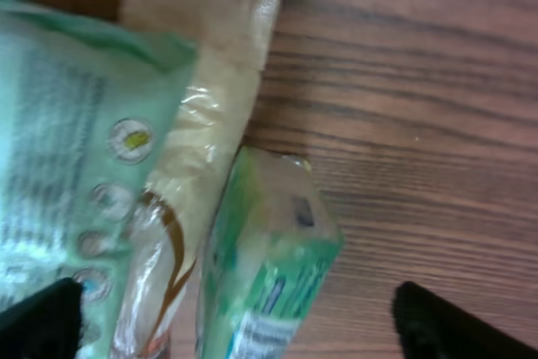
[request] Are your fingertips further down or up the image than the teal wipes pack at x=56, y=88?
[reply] Down.
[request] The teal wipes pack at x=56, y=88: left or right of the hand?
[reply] left
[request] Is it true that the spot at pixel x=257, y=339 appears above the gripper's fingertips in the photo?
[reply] No.
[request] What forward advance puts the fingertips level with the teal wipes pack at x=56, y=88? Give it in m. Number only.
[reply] 0.006
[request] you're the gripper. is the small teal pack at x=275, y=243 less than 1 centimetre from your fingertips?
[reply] No.
